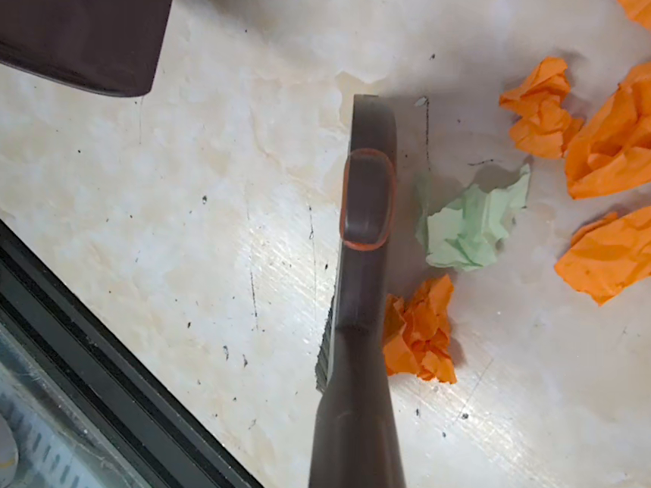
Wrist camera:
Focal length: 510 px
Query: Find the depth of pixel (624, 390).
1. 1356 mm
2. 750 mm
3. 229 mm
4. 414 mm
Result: 3
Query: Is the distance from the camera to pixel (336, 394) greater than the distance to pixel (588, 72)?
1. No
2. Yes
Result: 1
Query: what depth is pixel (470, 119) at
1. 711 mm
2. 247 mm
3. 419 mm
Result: 2
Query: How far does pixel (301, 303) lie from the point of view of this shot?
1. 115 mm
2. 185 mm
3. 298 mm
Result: 3
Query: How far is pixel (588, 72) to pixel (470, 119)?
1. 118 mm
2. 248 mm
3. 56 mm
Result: 3
